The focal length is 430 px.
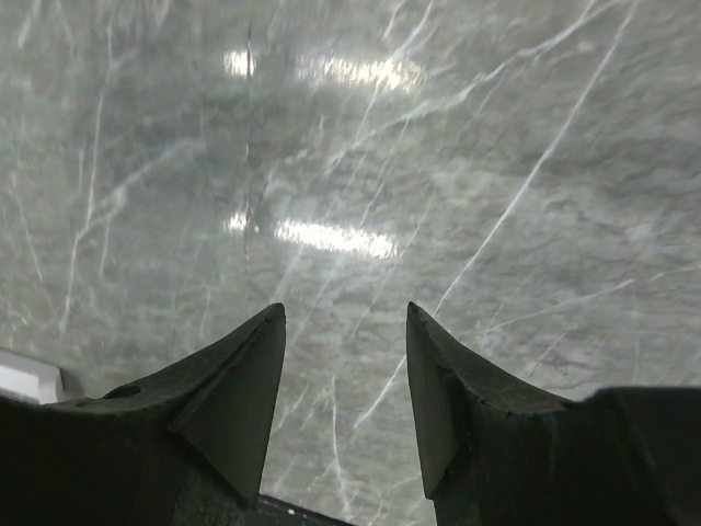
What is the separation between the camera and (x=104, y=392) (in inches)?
16.39

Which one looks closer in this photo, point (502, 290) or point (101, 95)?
point (502, 290)

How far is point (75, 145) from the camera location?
1.101ft

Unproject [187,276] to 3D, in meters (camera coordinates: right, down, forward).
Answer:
(-0.137, 0.013, 0.344)

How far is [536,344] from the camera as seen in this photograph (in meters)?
0.281

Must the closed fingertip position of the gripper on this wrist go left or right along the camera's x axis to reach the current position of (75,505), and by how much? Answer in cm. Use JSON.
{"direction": "left", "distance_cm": 2.6}

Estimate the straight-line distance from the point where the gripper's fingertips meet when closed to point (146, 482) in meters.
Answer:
0.094

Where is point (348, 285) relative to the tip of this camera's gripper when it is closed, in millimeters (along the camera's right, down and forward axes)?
(-2, -1, 157)

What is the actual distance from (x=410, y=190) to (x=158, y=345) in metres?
0.262

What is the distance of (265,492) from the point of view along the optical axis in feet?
1.298

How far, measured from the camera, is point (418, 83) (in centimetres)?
25.3

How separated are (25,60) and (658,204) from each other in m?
0.446

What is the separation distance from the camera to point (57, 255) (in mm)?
378

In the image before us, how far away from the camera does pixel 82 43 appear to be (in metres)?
0.306

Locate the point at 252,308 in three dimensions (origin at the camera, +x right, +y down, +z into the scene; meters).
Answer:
(-0.083, 0.037, 0.335)

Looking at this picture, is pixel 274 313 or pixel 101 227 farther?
pixel 101 227

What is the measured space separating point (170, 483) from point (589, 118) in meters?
0.256

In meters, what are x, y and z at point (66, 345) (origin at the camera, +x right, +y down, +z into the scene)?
(-0.283, 0.082, 0.411)

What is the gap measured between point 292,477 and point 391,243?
0.237 m

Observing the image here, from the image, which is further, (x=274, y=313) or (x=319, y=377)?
(x=319, y=377)

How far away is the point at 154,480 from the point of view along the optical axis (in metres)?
0.060

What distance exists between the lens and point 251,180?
0.991 feet

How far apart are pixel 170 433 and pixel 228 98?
0.271 m

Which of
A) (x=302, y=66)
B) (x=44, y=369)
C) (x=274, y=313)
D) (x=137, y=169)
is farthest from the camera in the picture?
(x=44, y=369)

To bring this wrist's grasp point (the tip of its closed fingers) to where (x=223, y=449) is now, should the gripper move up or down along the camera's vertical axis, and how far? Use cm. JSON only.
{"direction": "down", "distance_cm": 1.9}

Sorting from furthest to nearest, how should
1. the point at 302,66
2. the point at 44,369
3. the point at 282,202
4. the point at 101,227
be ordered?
the point at 44,369, the point at 101,227, the point at 282,202, the point at 302,66

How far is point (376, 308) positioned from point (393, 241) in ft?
0.168
